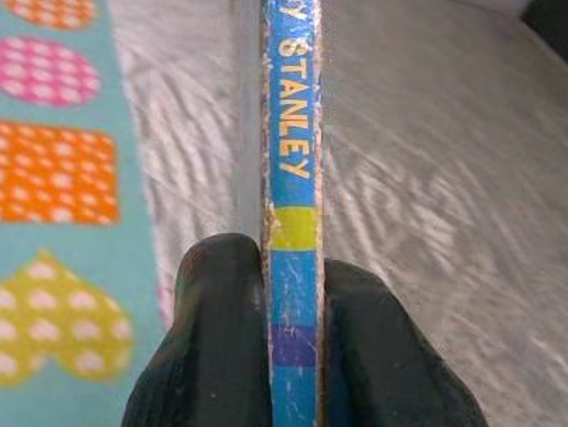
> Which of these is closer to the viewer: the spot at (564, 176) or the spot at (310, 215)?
spot at (310, 215)
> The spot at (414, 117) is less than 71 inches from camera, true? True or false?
True
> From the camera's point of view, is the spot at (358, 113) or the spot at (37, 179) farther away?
spot at (358, 113)
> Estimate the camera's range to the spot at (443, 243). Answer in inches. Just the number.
29.2
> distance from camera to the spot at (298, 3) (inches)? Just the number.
3.5
